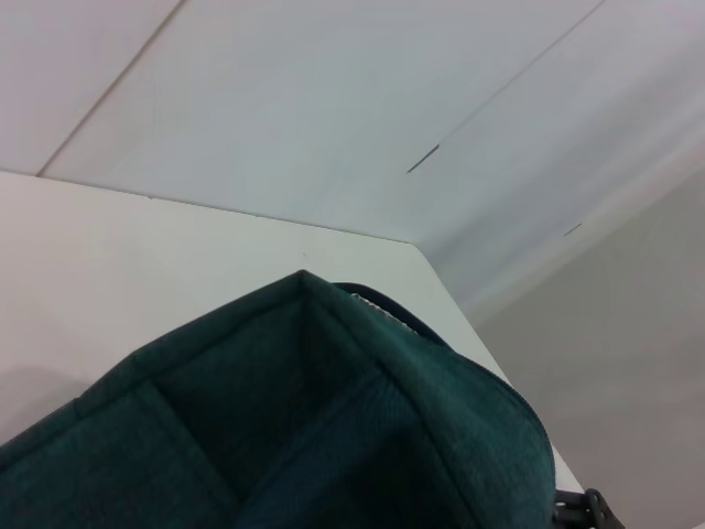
In this picture, how far from the camera is the surface at (371, 250)? Reply in plain English.
About 80.7 cm.
Range to the surface at (144, 111)? Reply in plain English.
It's about 42.9 cm away.
In this picture, how far from the camera is the surface at (443, 40)? Reply in plain English.
Approximately 52.9 cm.
Measure the straight-line distance from the surface at (577, 334) to the surface at (672, 280). Reply in plain English.
Somewhere around 25.5 cm.
Depth-wise, the surface at (672, 280) or the surface at (172, 251): which comes first? Reply in plain English.
I'd say the surface at (172, 251).
What's the as-the-crow-flies distance from the surface at (172, 251) to the surface at (371, 250)? Reply in plain English.
It comes to 34.6 cm.
Find the distance between the surface at (577, 334) and the camera. Reply in plain English.
The surface at (577, 334) sits about 171.4 cm away.
